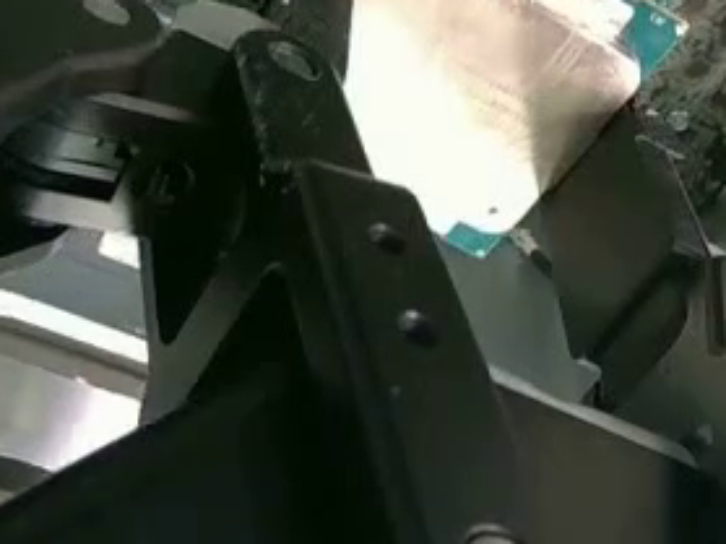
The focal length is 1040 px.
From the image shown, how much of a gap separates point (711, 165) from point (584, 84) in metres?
0.25

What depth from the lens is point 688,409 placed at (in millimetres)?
103

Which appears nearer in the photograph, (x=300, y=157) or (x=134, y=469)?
(x=134, y=469)

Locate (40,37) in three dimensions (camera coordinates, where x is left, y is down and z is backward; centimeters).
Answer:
(2.9, -2.1, -9.2)

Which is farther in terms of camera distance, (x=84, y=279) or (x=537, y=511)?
(x=84, y=279)

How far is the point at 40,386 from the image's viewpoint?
0.41 metres

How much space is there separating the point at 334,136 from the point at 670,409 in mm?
44

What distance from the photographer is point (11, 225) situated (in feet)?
0.33

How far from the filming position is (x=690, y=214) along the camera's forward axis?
129mm

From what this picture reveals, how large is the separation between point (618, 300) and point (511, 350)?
182 millimetres

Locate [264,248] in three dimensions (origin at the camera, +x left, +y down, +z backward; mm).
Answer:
(9, -2, -92)

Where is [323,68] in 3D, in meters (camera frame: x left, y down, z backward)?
(0.004, -0.022, -0.111)

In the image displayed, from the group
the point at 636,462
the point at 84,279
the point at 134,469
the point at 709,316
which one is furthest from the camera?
the point at 84,279

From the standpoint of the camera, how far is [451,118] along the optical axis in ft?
0.49

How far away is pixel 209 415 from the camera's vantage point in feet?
0.24

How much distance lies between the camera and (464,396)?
0.248 feet

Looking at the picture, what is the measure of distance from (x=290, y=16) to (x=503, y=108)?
1.44 inches

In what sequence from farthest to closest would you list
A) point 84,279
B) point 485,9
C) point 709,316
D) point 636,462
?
point 84,279 → point 485,9 → point 709,316 → point 636,462

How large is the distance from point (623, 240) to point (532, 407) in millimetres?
52

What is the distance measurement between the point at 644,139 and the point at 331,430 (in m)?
0.08

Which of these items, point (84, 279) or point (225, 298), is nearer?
point (225, 298)

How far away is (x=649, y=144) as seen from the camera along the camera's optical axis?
0.14m

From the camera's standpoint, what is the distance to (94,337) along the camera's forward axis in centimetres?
23.6
